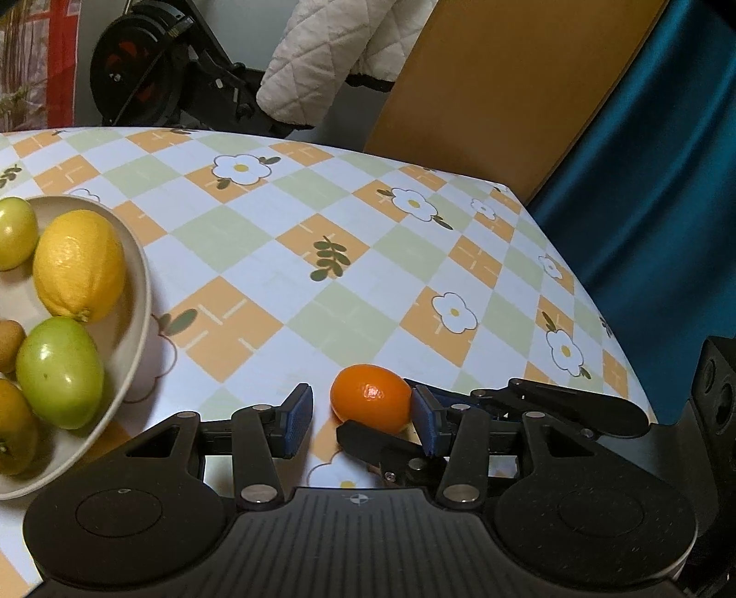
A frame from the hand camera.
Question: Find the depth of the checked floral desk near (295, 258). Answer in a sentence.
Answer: Along the camera's viewing axis, the checked floral desk near (295, 258) is 24.0 cm out.

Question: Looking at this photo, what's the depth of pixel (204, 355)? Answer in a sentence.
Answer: The range from the camera to pixel (204, 355) is 17.3 cm.

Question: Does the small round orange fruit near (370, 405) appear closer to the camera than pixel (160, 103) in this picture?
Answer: Yes.

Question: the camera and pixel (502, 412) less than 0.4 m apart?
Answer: Yes.

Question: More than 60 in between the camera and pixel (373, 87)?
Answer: No.

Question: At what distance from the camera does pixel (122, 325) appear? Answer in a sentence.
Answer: From the viewpoint of this photo, pixel (122, 325) is 15.1 cm away.

